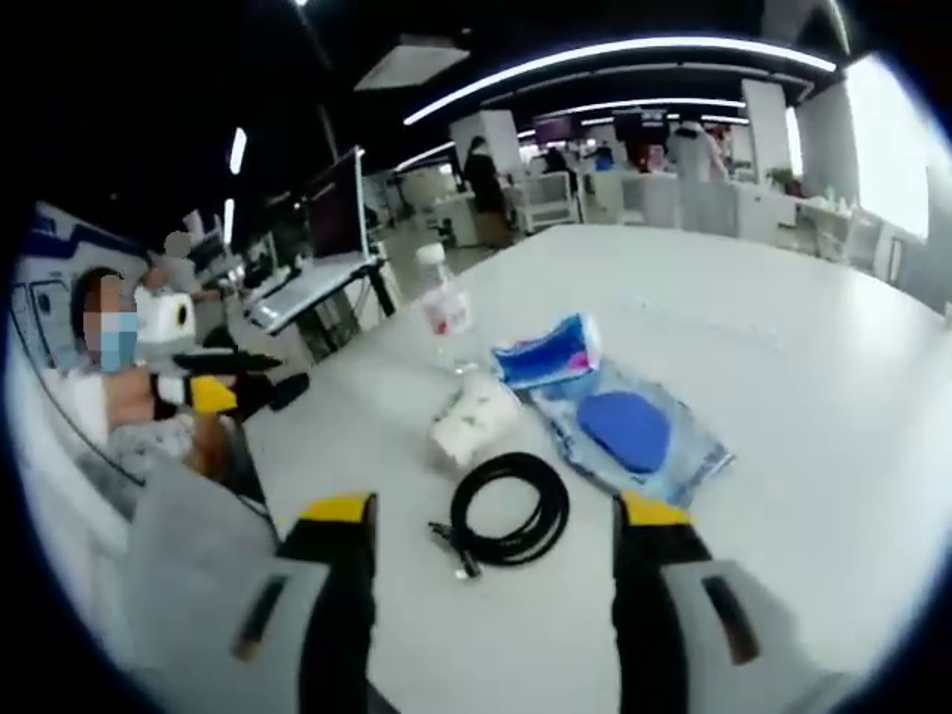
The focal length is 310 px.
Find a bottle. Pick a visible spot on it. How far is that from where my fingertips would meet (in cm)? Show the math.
Where the fingertips would meet: pixel (516, 488), depth ≈ 12.8 cm
Bottle: pixel (448, 311), depth ≈ 37.9 cm
Forward = object depth - fingertip depth = 37.9 - 12.8 = 25.1 cm
Right of the fingertips ≈ -6.3 cm
Down from the fingertips ≈ -11.7 cm
Total distance = √(forward² + right² + down²) = √(25.1² + (-6.3)² + (-11.7)²) = 28.4 cm
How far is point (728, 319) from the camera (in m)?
0.389
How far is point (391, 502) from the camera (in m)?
0.280
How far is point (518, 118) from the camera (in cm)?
443.0
